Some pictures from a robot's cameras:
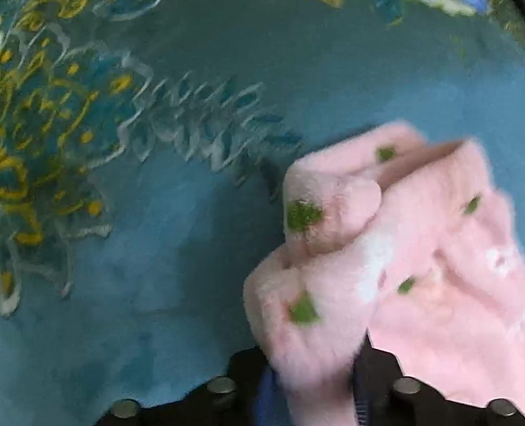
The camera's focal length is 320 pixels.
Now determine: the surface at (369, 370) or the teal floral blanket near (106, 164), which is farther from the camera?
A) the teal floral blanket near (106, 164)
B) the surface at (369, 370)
A) the teal floral blanket near (106, 164)
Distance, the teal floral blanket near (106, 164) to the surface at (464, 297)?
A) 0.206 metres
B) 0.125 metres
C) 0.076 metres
A) 0.206 metres
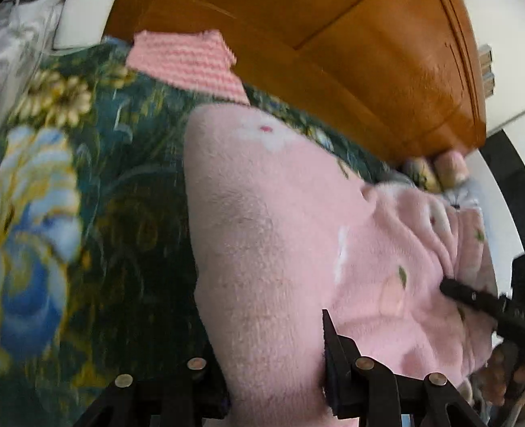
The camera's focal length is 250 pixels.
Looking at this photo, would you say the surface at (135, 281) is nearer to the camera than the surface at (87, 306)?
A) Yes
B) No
B) No
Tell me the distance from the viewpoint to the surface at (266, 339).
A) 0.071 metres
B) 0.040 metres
A) 0.071 metres
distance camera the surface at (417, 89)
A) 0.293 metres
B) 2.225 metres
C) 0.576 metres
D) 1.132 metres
C) 0.576 metres
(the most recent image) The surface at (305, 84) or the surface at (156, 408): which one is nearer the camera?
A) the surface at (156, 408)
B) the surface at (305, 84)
A) the surface at (156, 408)
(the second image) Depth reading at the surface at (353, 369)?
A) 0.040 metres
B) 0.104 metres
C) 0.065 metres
C) 0.065 metres
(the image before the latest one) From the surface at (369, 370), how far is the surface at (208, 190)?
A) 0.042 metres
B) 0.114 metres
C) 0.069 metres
B) 0.114 metres
